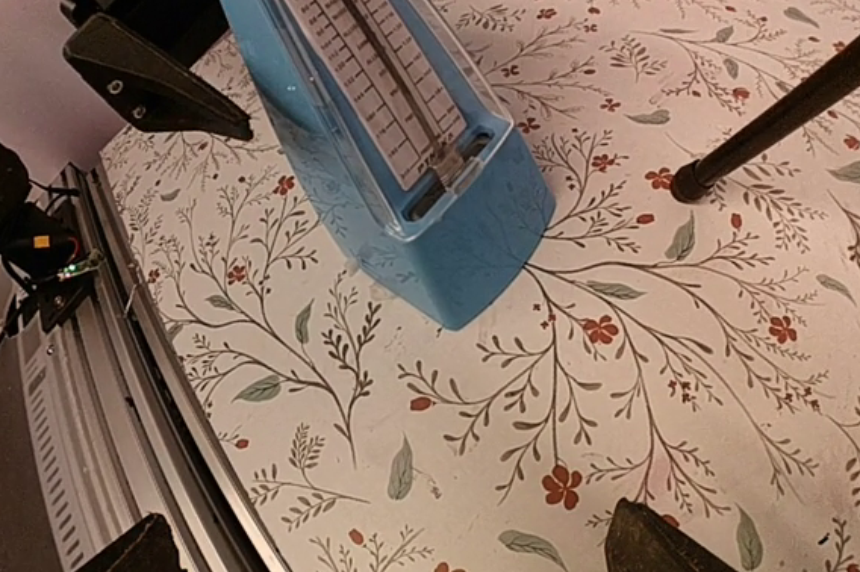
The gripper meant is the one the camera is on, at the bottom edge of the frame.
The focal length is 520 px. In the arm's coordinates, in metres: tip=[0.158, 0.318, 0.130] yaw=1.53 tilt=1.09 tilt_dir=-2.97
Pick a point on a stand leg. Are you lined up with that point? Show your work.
Stand leg: pixel (801, 99)
Spot straight below the gripper: (509, 563)
Error right in the picture ~ 0.146 m
Error up in the picture ~ 0.114 m
Picture right, in the arm's axes = (cos(yaw), sin(yaw)) = (cos(1.53), sin(1.53)) = (0.041, 0.999)
Picture up, in the arm's axes = (-sin(yaw), cos(yaw)) = (-0.999, 0.041)
Move = error right * picture right + error up * picture up = 0.146 * (0.041, 0.999) + 0.114 * (-0.999, 0.041) = (-0.108, 0.151) m
New position = tip + move = (0.158, 0.318) + (-0.108, 0.151) = (0.050, 0.469) m
Length of the move = sqrt((-0.108)**2 + 0.151**2) = 0.186 m
Lined up (within 0.02 m)? 0.186 >= 0.02, so no
